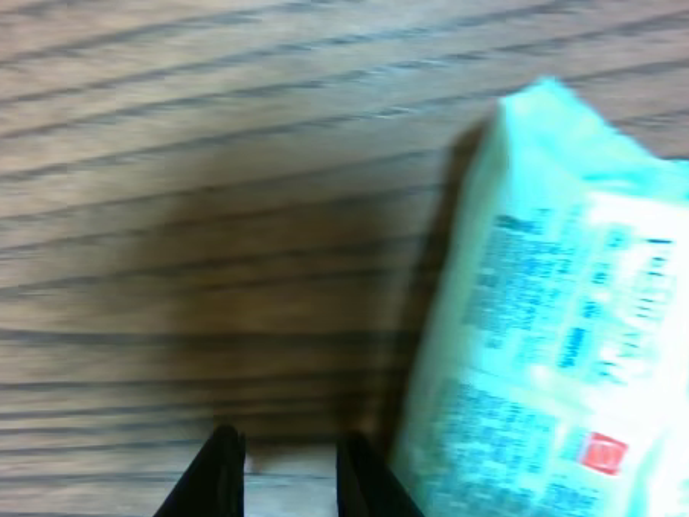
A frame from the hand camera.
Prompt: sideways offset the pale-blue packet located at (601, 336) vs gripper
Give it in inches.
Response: 1.7 to the right

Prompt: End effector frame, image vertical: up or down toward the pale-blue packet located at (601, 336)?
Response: up

